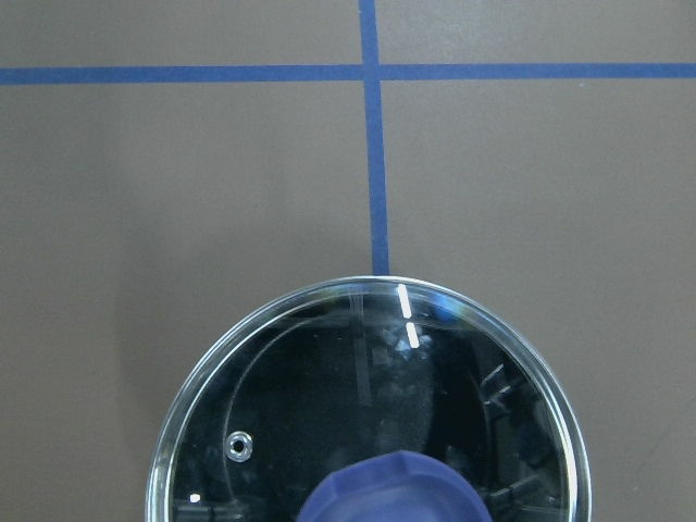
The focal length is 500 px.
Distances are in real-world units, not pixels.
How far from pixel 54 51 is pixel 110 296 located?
0.147 meters

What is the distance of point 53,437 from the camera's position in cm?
27.5

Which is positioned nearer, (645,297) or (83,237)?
(83,237)

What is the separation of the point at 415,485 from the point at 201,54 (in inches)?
10.41

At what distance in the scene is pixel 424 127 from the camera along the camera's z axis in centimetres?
30.7

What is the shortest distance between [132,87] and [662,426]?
1.225 feet

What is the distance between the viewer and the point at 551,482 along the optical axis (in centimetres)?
21.9

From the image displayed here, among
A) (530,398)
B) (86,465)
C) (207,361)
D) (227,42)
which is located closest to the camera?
(207,361)

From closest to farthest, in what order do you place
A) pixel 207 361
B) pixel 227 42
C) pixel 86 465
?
pixel 207 361, pixel 86 465, pixel 227 42

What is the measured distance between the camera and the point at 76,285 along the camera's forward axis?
283 millimetres

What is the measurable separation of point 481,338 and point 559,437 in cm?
5.1

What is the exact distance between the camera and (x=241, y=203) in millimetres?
294

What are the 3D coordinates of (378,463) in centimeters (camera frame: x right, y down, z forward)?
(0.9, 6.0, 15.0)

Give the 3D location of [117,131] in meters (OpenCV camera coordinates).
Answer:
(-0.133, -0.077, 0.292)

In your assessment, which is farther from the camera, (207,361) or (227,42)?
(227,42)

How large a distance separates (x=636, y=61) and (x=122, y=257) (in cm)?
33.9

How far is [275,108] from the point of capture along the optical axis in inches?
11.83

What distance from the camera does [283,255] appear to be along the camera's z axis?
11.54 inches

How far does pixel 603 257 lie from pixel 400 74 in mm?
166

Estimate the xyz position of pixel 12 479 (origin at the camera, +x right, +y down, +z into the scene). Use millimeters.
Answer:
(-182, 117, 271)

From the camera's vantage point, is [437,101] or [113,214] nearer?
[113,214]

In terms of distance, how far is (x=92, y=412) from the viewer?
10.92 inches

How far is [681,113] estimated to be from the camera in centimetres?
32.0
